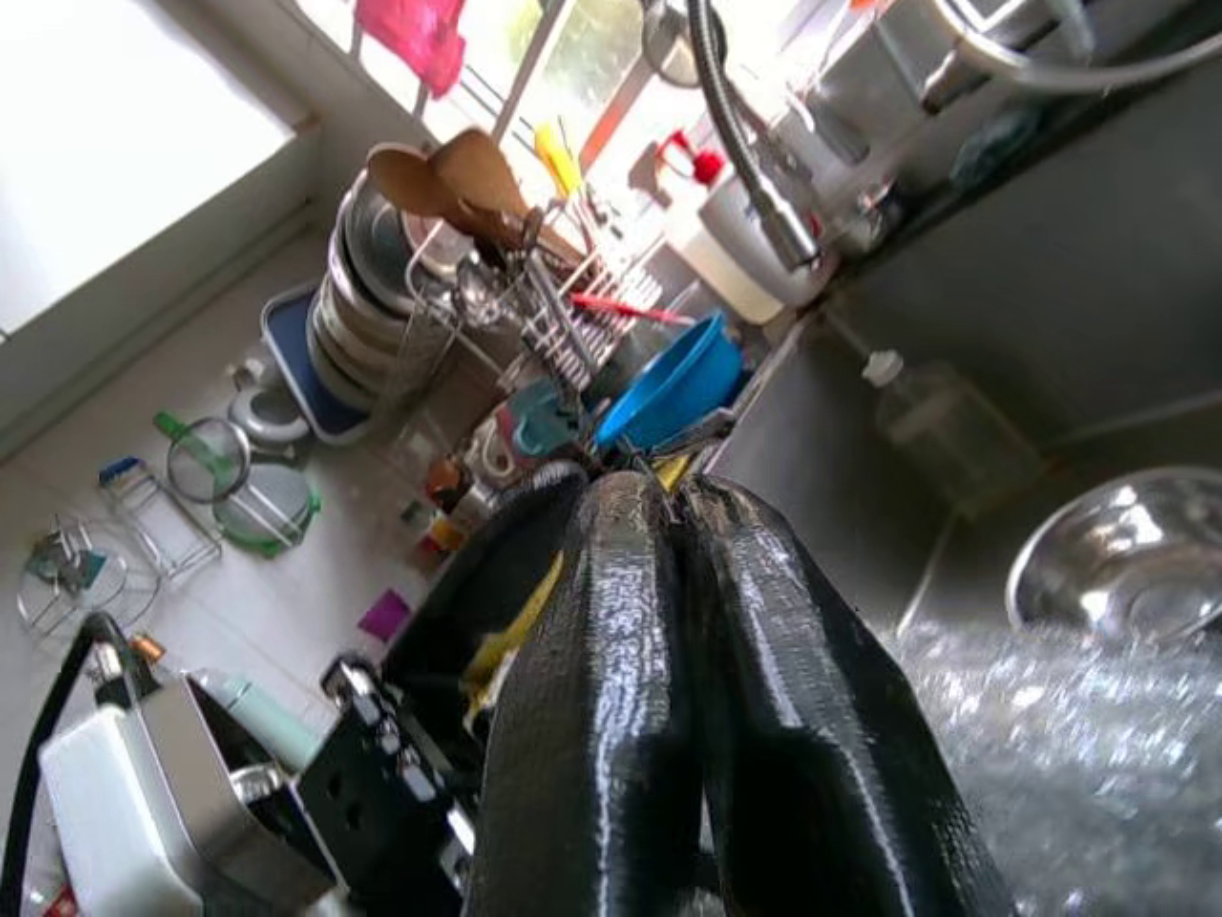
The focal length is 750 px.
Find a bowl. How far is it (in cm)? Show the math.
Pixel: (690, 381)
Opposite edges: (625, 436), (732, 344)
Size in pixels = √((732 - 625)² + (436 - 344)²) = 141 px
Real size ≈ 12.3 cm
Depth = focal length × real size / size in pixels = 750 × 12.3 / 141 = 65.4 cm
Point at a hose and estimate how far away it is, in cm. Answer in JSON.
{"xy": [982, 52], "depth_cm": 45.2}
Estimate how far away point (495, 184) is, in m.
0.721
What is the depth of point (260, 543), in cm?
106.8
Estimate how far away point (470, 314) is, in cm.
76.6
